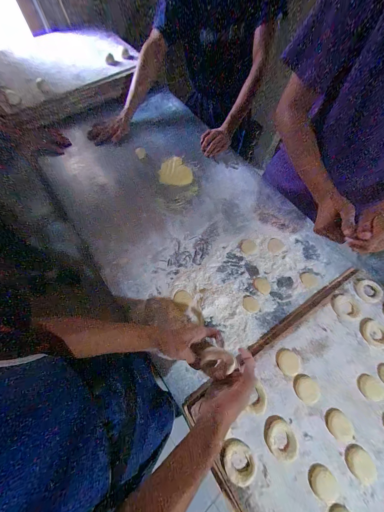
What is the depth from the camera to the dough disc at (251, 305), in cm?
52.4
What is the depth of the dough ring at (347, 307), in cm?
51.1
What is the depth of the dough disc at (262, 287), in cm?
54.6
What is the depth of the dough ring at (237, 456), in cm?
37.5
